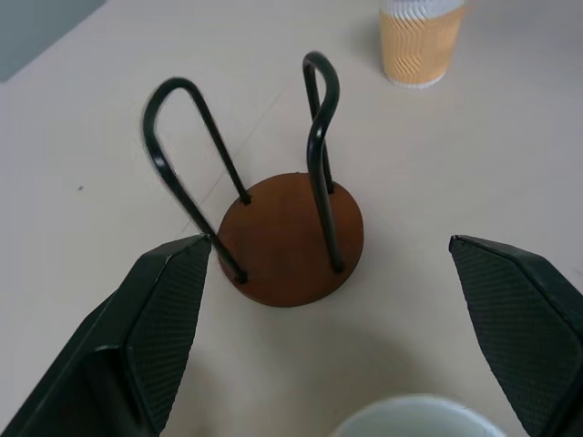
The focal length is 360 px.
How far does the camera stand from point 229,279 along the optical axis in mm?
257

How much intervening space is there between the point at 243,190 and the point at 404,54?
0.173 metres

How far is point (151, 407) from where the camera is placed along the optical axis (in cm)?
6.6

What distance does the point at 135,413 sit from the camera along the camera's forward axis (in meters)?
0.063

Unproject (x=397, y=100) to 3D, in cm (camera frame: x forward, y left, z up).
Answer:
(32.0, -9.5, 10.7)

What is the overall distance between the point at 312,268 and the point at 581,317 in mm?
185

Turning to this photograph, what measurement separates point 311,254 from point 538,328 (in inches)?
7.23

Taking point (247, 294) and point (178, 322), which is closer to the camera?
point (178, 322)

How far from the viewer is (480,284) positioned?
89mm

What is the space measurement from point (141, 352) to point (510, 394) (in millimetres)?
76

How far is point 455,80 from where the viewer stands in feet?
1.044

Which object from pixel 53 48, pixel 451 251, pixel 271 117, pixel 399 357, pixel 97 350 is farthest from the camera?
pixel 53 48

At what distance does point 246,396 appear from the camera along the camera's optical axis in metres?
0.213

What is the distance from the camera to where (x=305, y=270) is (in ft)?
0.794

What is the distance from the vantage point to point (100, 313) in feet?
0.209

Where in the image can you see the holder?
[287,242]

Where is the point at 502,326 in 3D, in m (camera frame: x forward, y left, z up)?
(0.079, -0.047, -0.024)

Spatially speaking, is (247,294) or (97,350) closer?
(97,350)
